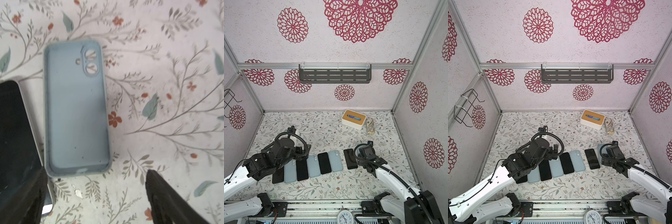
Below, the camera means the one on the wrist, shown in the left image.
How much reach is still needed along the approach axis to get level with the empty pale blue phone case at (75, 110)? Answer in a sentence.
Looking down the gripper's axis, the fingertips are behind the empty pale blue phone case at (75, 110) by 8 centimeters.
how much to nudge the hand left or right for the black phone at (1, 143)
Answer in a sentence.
The lateral shift required before the jaws line up with the black phone at (1, 143) is 11 centimeters to the left.
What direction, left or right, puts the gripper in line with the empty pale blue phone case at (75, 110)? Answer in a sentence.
The empty pale blue phone case at (75, 110) is positioned to the gripper's left.
